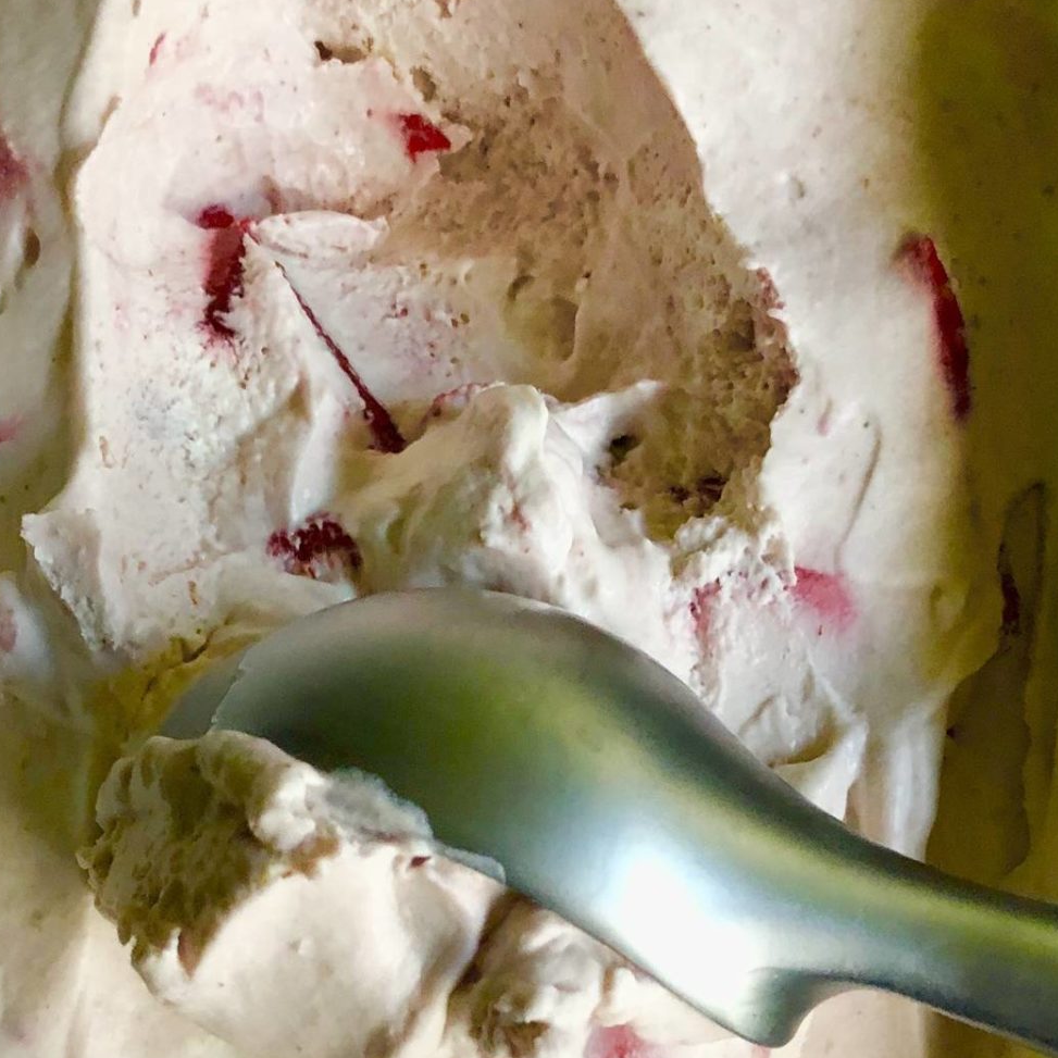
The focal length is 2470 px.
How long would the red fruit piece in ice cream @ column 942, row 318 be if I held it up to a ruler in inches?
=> 0.6 inches.
